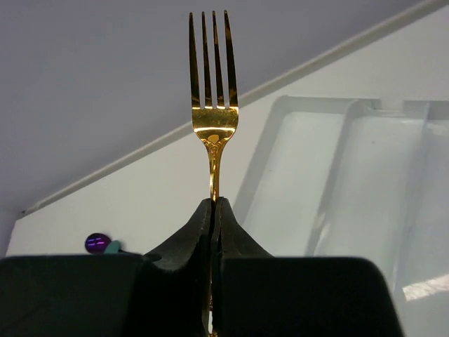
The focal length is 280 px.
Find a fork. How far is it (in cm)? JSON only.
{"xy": [214, 121], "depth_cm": 15.1}
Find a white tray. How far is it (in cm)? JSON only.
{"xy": [346, 178], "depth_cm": 33.0}
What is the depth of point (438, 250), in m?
0.259
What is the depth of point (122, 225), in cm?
50.7
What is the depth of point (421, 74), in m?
0.347
